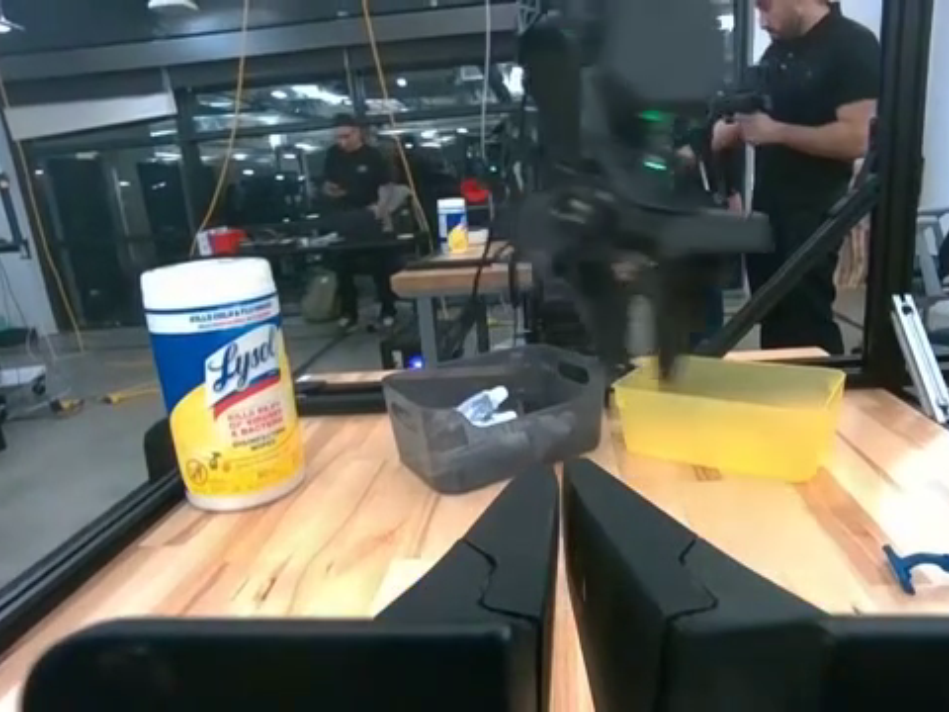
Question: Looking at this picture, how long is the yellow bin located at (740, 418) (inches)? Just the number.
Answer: 7.4

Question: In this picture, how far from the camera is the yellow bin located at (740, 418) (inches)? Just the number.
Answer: 21.5

